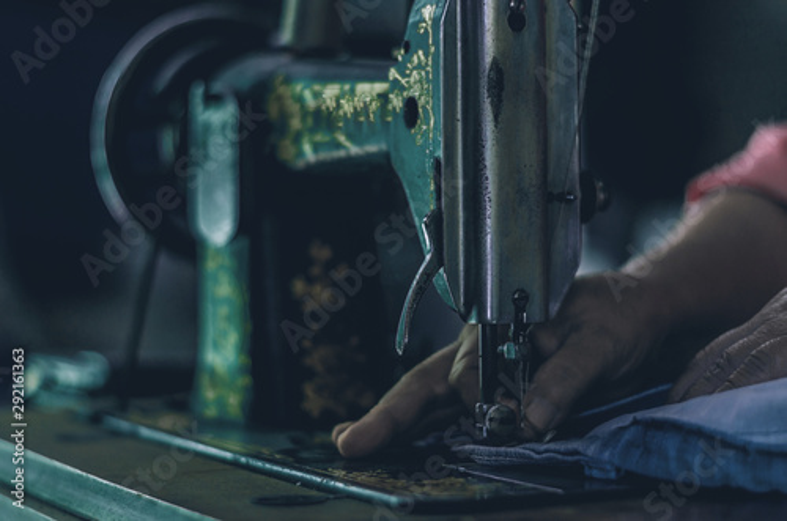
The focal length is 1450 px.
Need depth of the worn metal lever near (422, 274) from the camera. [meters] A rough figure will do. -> About 0.51 m from the camera.
